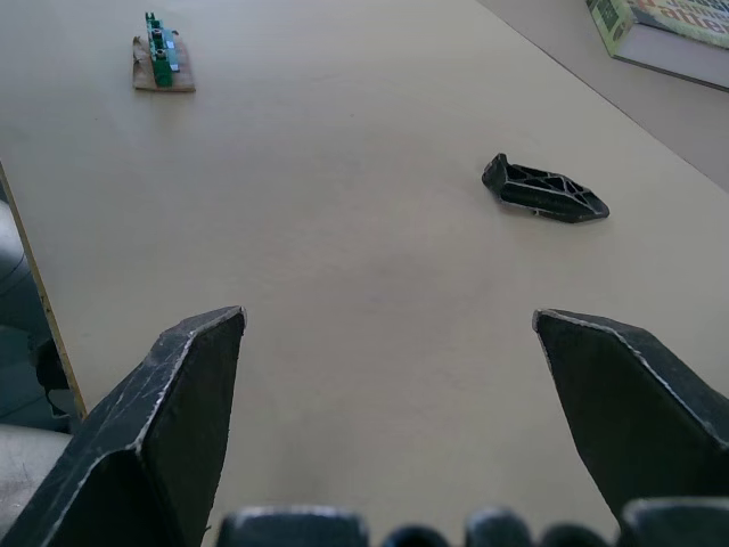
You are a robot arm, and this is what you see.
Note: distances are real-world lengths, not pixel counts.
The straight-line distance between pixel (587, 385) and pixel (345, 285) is 4 inches.
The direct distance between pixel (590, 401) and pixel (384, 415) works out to 3 inches.
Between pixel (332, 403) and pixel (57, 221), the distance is 5 inches.
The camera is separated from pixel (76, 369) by 5 inches.
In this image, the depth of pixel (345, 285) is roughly 7 inches.
